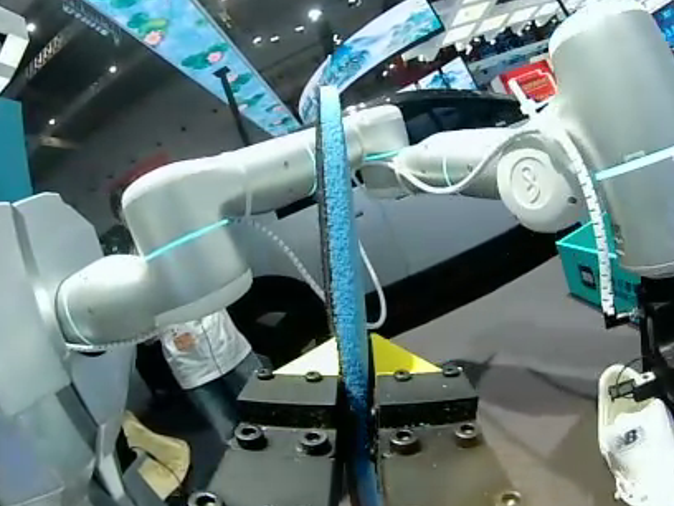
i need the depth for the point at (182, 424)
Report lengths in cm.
256.8 centimeters, roughly.

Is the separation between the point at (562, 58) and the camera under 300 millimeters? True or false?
true

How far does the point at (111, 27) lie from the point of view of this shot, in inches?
144.3 inches from the camera.

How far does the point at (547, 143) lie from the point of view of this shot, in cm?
It's 24.7 centimeters away.

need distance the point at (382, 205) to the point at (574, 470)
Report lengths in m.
Estimated: 2.419 meters.

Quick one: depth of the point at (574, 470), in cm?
Somewhere near 30.6 centimeters.

